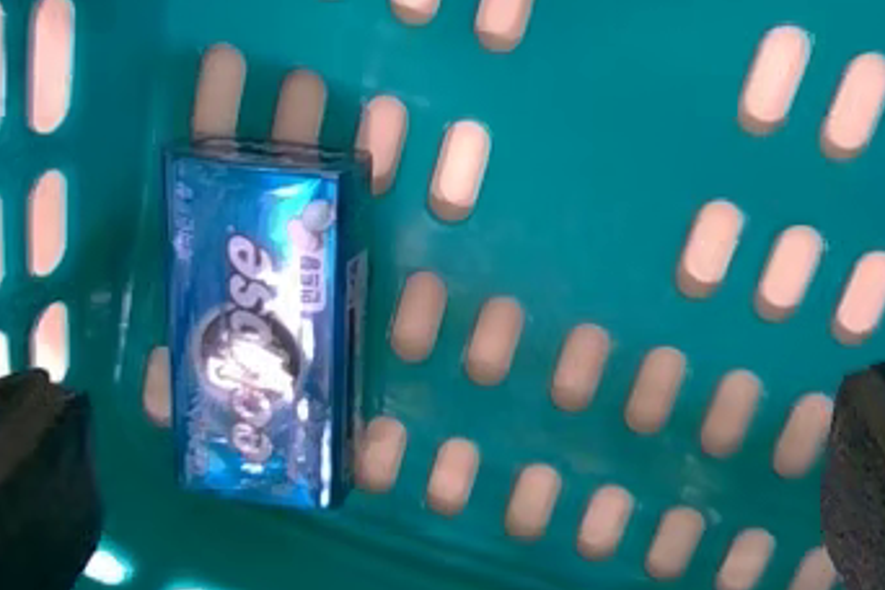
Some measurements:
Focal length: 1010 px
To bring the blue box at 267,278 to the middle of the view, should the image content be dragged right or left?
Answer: right
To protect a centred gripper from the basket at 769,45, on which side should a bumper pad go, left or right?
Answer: right
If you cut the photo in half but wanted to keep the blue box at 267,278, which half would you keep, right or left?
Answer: left
